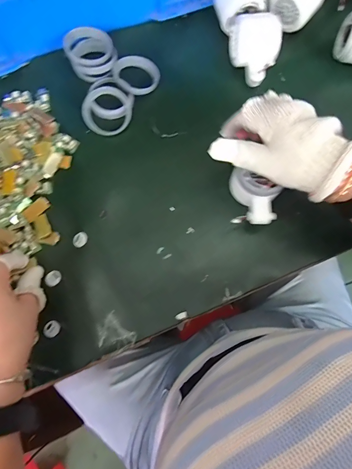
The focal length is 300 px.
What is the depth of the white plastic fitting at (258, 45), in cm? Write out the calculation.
Edges: (255, 12), (255, 87)
Physical span ≈ 9.8 cm
Span in the image = 87 - 12 = 75 px
Depth = focal length × physical span / span in the image = 300 × 9.8 / 75 = 39.2 cm
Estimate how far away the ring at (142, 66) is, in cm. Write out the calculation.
Edges: (112, 75), (160, 75)
Physical span ≈ 6.4 cm
Span in the image = 160 - 112 = 48 px
Depth = focal length × physical span / span in the image = 300 × 6.4 / 48 = 40.0 cm
